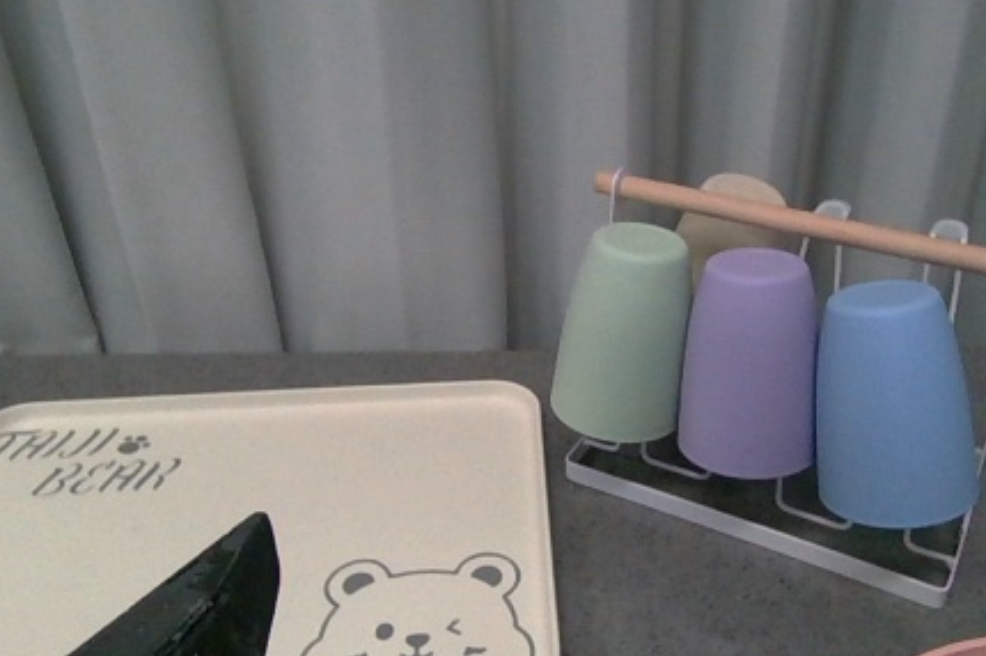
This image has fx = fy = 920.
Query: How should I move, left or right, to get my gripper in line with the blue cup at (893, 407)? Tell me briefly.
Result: Right!
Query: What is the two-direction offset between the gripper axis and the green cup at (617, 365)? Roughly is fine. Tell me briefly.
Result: Shift 21 mm to the right and 189 mm down.
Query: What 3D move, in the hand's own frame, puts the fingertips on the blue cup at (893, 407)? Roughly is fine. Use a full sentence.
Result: Move the gripper 144 mm to the right, 170 mm down and 270 mm forward.
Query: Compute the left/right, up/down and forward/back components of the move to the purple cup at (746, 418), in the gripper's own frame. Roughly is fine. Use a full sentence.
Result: Go 84 mm to the right, 197 mm down and 299 mm forward.
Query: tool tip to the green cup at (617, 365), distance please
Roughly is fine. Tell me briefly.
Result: That's about 385 mm.
